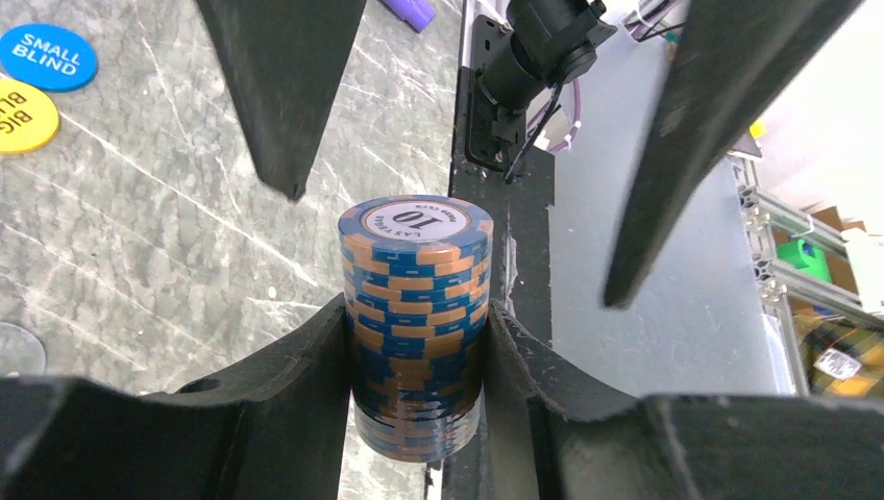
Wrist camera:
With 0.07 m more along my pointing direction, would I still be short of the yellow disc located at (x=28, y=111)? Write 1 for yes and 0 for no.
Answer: 1
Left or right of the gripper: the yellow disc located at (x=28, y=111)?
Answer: left
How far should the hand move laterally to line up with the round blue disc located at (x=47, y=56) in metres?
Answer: 0.256 to the left
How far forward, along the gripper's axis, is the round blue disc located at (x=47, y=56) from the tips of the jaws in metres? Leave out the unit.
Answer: 0.204
